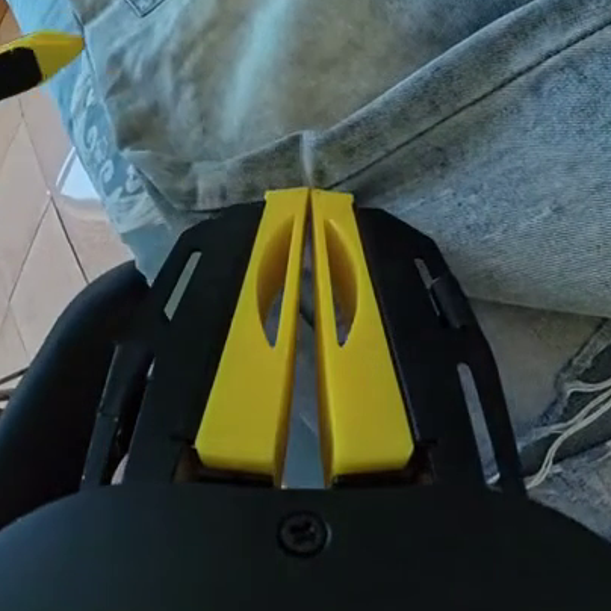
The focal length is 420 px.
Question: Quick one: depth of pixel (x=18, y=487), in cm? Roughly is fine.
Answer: 28

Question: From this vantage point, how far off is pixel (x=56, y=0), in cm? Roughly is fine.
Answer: 38

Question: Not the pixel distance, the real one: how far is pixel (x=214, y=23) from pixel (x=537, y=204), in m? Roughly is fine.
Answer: 0.22

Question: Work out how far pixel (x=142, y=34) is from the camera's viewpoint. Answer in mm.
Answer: 272

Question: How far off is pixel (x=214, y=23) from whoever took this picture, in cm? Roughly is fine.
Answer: 23

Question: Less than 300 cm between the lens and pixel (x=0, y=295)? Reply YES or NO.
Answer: YES

